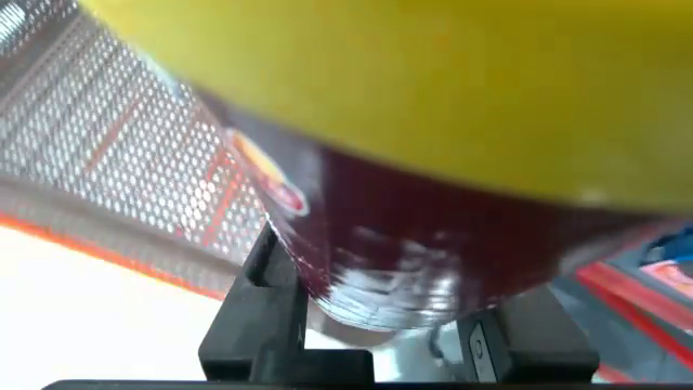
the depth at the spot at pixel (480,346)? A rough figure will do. That's 0.08 metres.
